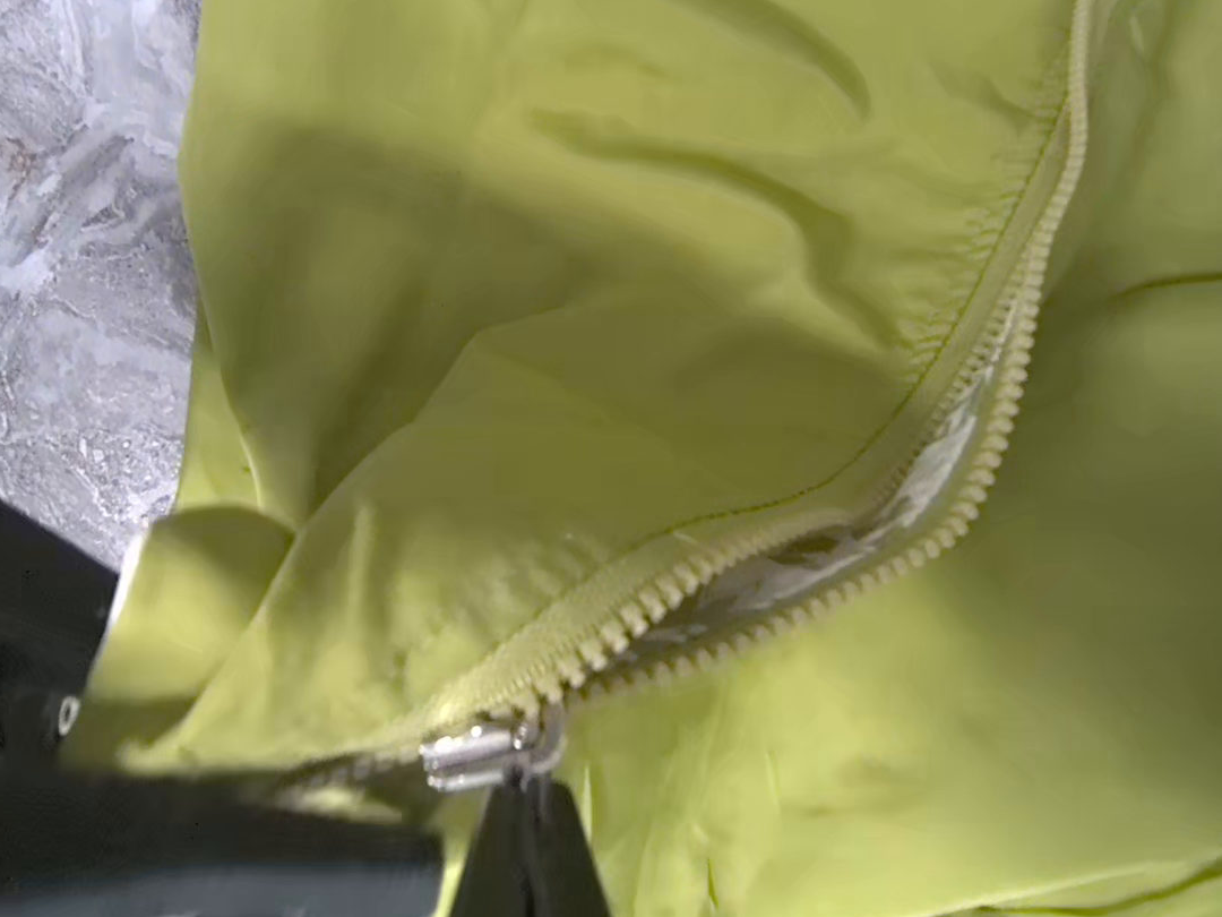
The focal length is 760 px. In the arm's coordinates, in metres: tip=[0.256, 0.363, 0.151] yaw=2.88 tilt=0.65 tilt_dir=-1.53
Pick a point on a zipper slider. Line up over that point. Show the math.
Zipper slider: pixel (485, 757)
Where the gripper would land: (612, 662)
Error right in the image ≈ -0.005 m
Error up in the image ≈ 0.008 m (measured parallel to the ground, though from here the point appears below the landing spot)
Image right, in the arm's axes = (cos(yaw), sin(yaw)) = (cos(2.88), sin(2.88)) = (-0.966, 0.259)
Image up, in the arm's axes = (-sin(yaw), cos(yaw)) = (-0.259, -0.966)
Move = error right * image right + error up * image up = -0.005 * (-0.966, 0.259) + 0.008 * (-0.259, -0.966) = (0.003, -0.009) m
Goal = tip + move = (0.256, 0.363) + (0.003, -0.009) = (0.259, 0.354) m
Length of the move = sqrt(0.003^2 + (-0.009)^2) = 0.009 m
Lined up already (within 0.02 m)? 0.009 < 0.02, so yes
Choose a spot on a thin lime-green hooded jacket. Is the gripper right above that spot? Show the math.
Thin lime-green hooded jacket: pixel (848, 144)
Where the gripper would land: (612, 662)
Error right in the image ≈ 0.067 m
Error up in the image ≈ 0.132 m
Image right, in the arm's axes = (cos(yaw), sin(yaw)) = (cos(2.88), sin(2.88)) = (-0.966, 0.259)
Image up, in the arm's axes = (-sin(yaw), cos(yaw)) = (-0.259, -0.966)
Move = error right * image right + error up * image up = 0.067 * (-0.966, 0.259) + 0.132 * (-0.259, -0.966) = (-0.099, -0.110) m
Goal = tip + move = (0.256, 0.363) + (-0.099, -0.110) = (0.157, 0.253) m
Length of the move = sqrt((-0.099)^2 + (-0.110)^2) = 0.148 m
Lined up (within 0.02 m)? 0.148 >= 0.02, so no
